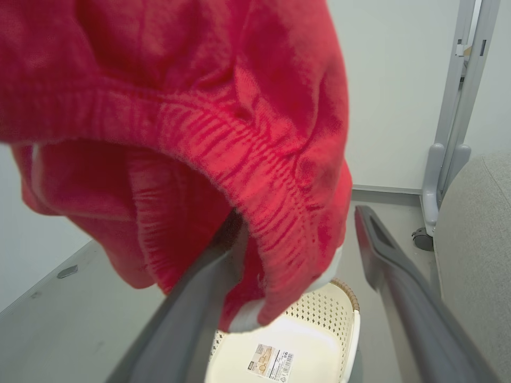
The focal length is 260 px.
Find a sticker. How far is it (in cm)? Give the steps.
Pixel: (270, 363)
Edges: (252, 357), (290, 369)
Span in the image = √((290 − 252)² + (369 − 357)²) = 40 px
True span ≈ 7.9 cm
Distance = focal length × true span / span in the image = 260 × 7.9 / 40 = 51.4 cm
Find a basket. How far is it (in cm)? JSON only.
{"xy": [296, 351], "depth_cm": 52.3}
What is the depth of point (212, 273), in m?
0.077
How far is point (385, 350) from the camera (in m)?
0.505
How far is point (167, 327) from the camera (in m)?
0.061
